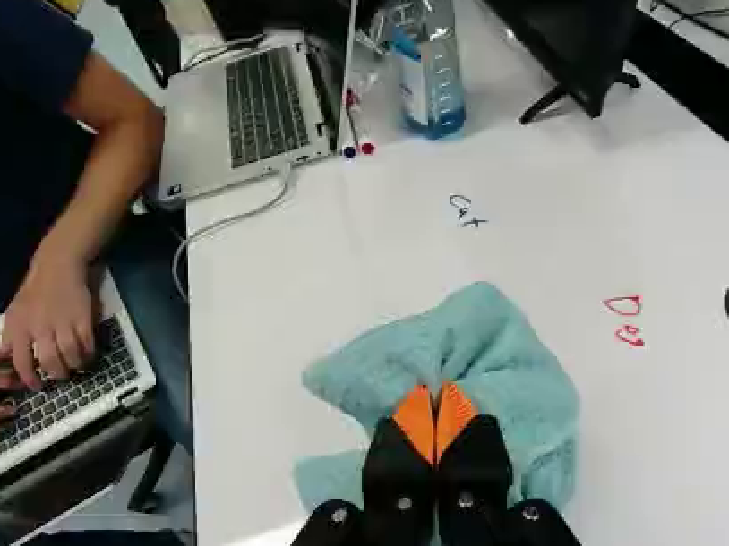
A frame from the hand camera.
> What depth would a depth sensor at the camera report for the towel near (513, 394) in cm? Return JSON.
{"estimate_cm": 18.2}
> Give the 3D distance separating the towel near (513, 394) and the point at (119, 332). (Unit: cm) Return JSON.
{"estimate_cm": 61.5}
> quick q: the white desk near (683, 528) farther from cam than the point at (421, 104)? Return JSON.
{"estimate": false}
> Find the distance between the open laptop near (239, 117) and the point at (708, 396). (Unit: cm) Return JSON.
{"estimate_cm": 64.4}
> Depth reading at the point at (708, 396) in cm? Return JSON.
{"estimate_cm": 27.2}
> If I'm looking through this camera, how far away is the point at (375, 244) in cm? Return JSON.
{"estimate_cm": 46.1}
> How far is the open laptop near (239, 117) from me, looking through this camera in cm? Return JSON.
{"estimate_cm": 65.6}
